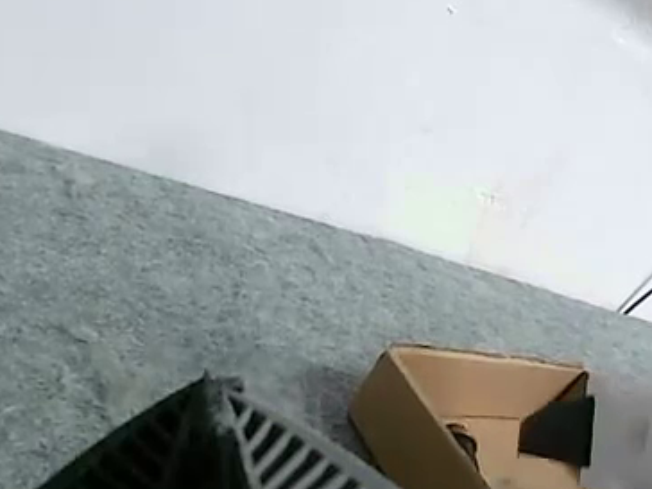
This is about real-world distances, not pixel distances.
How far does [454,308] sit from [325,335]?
0.140 metres

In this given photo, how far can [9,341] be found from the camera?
297mm

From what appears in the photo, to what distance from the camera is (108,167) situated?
1.488 ft

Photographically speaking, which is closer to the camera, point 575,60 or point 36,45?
point 36,45

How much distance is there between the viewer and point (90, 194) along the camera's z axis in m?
0.418

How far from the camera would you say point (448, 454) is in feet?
1.043

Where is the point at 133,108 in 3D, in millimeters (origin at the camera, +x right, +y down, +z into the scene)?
(-109, -77, 456)

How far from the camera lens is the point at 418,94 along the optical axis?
1.707 ft

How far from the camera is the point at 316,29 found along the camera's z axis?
471 mm

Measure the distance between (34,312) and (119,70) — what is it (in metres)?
0.174

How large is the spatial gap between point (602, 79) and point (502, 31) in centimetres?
9.4

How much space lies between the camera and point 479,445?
0.400 m

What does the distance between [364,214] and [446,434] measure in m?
0.258

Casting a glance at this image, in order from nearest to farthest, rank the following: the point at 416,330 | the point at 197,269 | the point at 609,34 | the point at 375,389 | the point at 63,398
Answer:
the point at 63,398 < the point at 375,389 < the point at 197,269 < the point at 416,330 < the point at 609,34

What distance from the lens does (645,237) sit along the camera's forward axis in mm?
677

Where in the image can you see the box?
[405,414]

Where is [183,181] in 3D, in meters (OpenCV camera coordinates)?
(-0.087, -0.039, 0.493)

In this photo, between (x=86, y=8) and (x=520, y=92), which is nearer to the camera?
(x=86, y=8)
